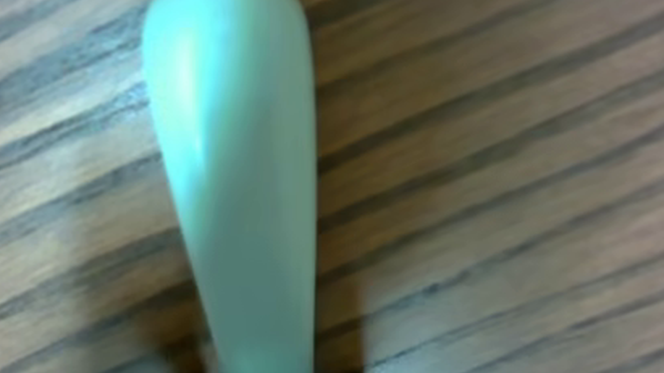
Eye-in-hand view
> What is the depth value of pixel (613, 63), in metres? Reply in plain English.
Pixel (613, 63) sits about 0.079 meters away.
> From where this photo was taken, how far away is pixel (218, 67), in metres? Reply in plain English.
Pixel (218, 67) sits about 0.061 meters away.
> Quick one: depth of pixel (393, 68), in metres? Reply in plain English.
Estimated at 0.076 meters.
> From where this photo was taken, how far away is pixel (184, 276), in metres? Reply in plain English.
Close to 0.081 meters.
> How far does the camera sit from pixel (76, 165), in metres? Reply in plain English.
About 0.074 meters.
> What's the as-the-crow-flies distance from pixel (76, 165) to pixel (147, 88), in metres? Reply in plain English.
It's about 0.019 meters.
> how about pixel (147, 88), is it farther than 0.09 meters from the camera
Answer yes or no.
No.
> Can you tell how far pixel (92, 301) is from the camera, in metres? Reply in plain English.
About 0.081 meters from the camera.
